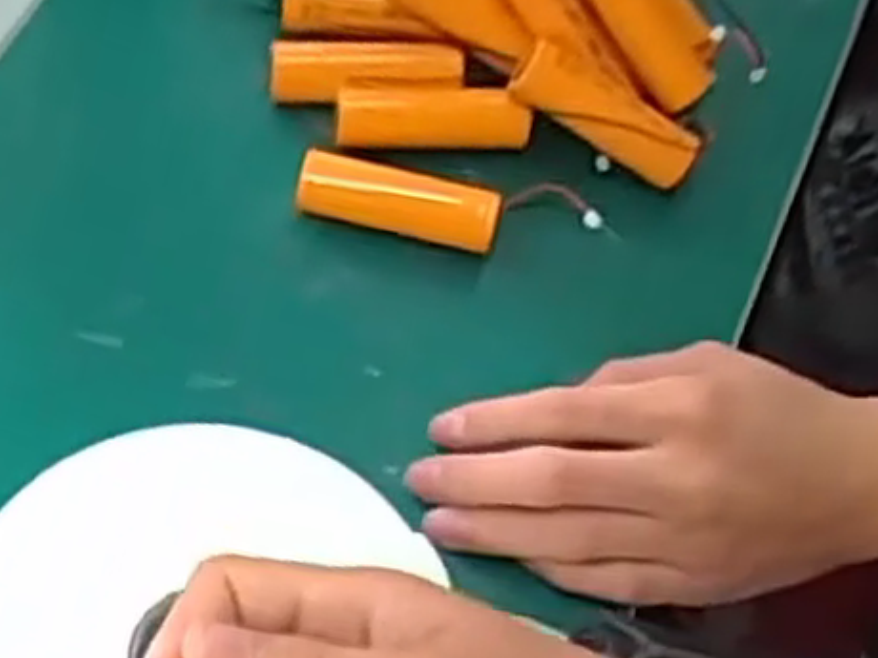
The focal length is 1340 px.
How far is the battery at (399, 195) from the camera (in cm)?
48.4
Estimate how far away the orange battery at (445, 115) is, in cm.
49.6
